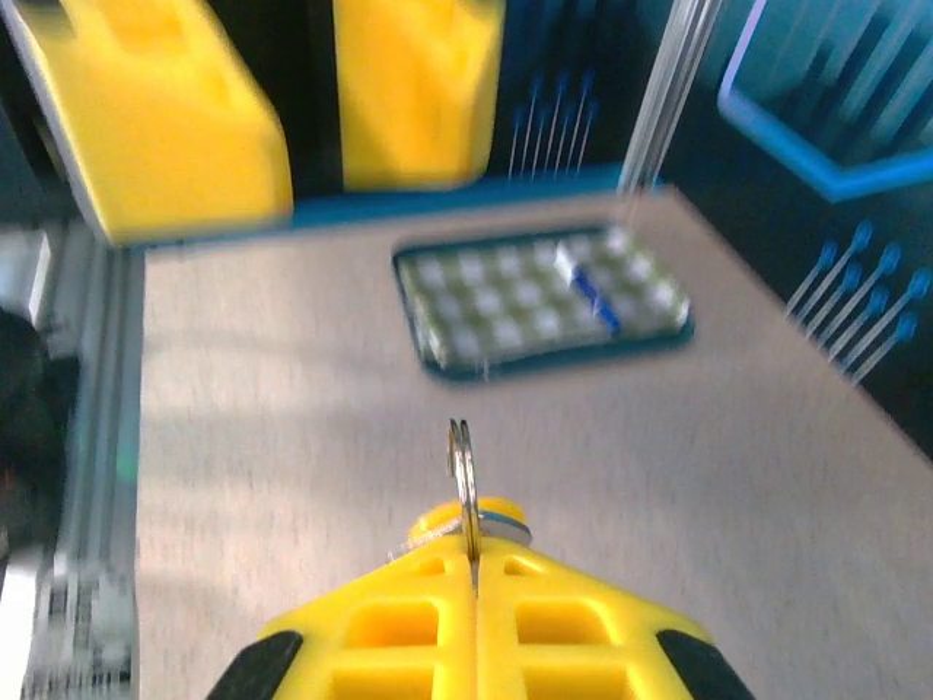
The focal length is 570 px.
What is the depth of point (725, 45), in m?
0.70
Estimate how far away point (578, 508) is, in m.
0.48
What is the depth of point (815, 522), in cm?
49.3
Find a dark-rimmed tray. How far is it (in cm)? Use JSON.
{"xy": [554, 358], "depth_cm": 58.5}
